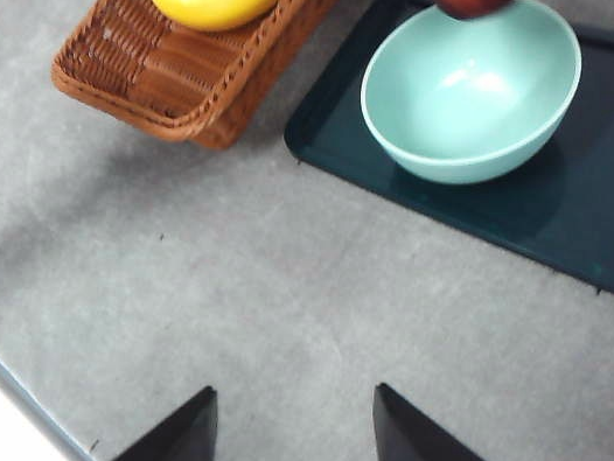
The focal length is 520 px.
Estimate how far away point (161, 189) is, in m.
0.435
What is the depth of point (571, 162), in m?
0.321
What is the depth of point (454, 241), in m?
0.331
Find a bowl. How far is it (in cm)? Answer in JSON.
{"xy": [469, 92], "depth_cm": 35.7}
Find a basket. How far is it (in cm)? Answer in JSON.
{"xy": [180, 79], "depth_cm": 46.5}
